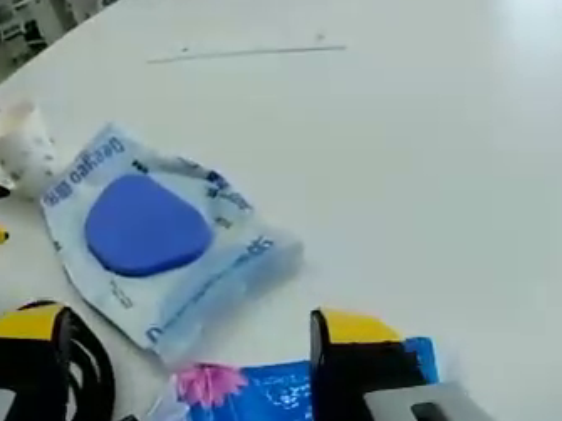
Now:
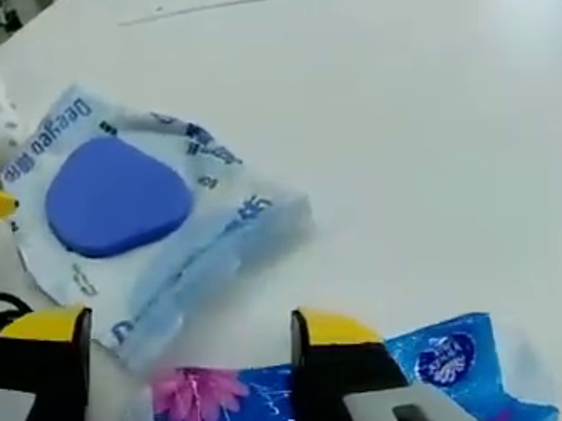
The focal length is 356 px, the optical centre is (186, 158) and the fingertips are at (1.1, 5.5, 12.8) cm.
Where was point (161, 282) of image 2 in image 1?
[185, 299]
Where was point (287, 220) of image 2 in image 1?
[284, 258]
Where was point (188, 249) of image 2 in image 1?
[207, 274]
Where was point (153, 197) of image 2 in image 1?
[178, 230]
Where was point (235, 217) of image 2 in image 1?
[244, 252]
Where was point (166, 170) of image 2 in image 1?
[190, 208]
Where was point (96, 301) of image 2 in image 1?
[131, 311]
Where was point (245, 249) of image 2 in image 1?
[251, 278]
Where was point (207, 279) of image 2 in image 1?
[221, 299]
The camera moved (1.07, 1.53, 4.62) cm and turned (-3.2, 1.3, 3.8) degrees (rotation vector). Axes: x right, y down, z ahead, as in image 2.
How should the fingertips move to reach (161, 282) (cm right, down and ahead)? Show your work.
Match in image 1: (185, 299)
Lens distortion: small
With the camera's turn undone = (185, 299) rotated by (3.2, -1.3, -3.8) degrees = (186, 277)
Shift in x = 186 - 161 = 25 px
Pixels from centre = 186 - 186 = 0 px
Depth = (focal length · move right - pixels from centre · move ahead) / shift = (356 · 1.07 - 0 · 4.62) / 25 = (380.92 - 0) / 25 = 380.92 / 25 = 15.2 cm
Right of the camera ≈ -1.1 cm
Down from the camera ≈ 5.6 cm
Offset = (right, down, depth) - fingertips = (-1.1, 5.6, 15.2) - (1.1, 5.5, 12.8) = (-2.2, 0.1, 2.4) cm
Would closing now pinch that exact spot? no
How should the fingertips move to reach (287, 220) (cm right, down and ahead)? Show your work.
Match in image 1: (284, 258)
Lens distortion: too large to triangulate
Estimated depth ≈ 15.0 cm
Right of the camera ≈ 4.4 cm
Down from the camera ≈ 2.7 cm
Offset = (right, down, depth) - fingertips = (4.4, 2.7, 15.0) - (1.1, 5.5, 12.8) = (3.3, -2.8, 2.2) cm
Would closing now pinch that exact spot? no
